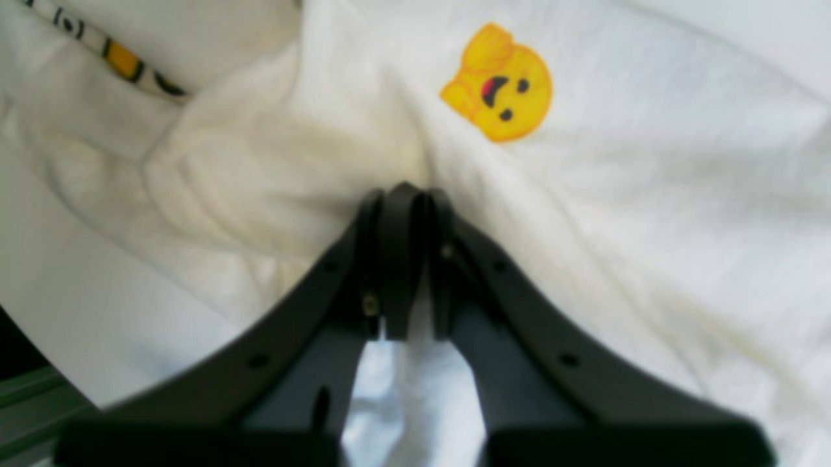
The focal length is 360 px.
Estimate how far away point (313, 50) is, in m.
0.116
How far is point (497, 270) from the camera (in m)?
0.083
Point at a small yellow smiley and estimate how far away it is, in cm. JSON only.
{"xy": [500, 88], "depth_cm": 12.0}
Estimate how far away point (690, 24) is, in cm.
10.9
